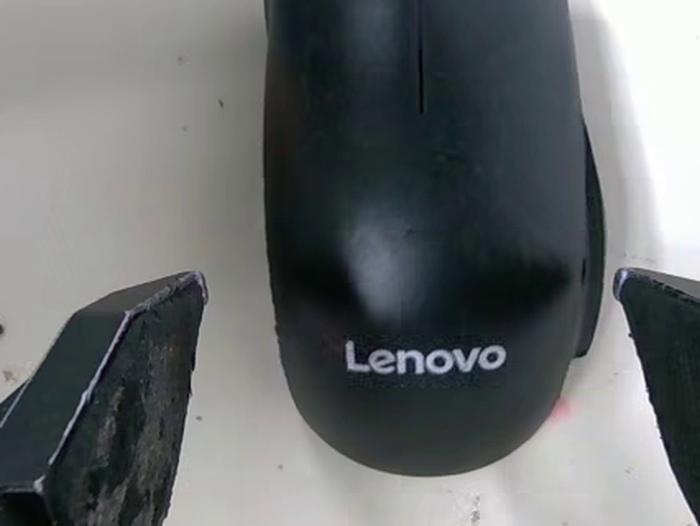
The nearer to the camera, of pixel x=598, y=50 and pixel x=510, y=304, is pixel x=510, y=304.
Measured in 3D, the distance from pixel x=457, y=48 to pixel x=598, y=50 is 50 millimeters.
Depth-wise, of the mouse cover at x=421, y=158 and pixel x=276, y=364, the nearer is the mouse cover at x=421, y=158.
Pixel x=370, y=308 sits 105 millimeters from the camera.
The camera's distance to pixel x=101, y=490 comes out to 64 millimeters.
The straight-line distance between the mouse cover at x=421, y=158 and pixel x=510, y=304 is 28 millimeters.
The distance separating pixel x=370, y=308 and pixel x=101, y=490 is roughly 52 millimeters.
Along the camera's viewing axis, pixel x=621, y=178 is 139 millimeters out.
